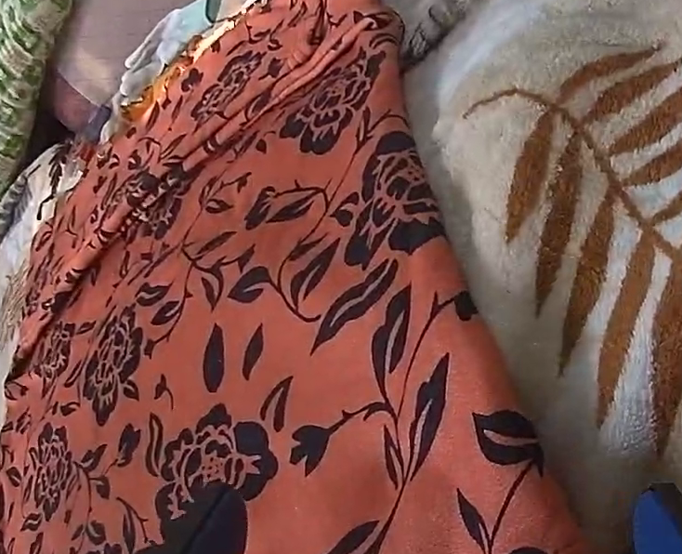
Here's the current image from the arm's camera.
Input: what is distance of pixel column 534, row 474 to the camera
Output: 13cm
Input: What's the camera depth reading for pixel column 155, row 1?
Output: 64cm
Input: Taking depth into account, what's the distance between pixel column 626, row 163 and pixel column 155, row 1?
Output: 66cm
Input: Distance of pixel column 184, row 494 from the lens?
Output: 24cm
